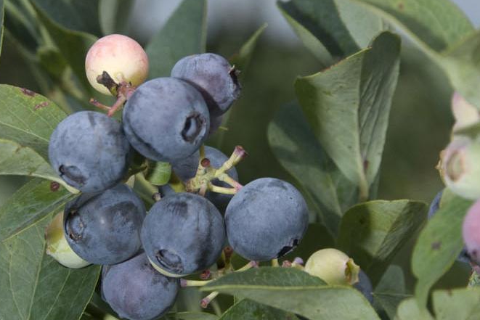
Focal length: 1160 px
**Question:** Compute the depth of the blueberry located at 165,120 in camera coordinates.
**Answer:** ~20.4 cm

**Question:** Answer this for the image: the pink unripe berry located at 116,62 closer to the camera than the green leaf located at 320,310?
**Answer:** no

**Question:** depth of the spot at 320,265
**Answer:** ~22.6 cm

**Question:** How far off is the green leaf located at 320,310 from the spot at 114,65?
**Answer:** ~6.7 cm

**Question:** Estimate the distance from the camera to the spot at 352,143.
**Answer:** ~25.8 cm

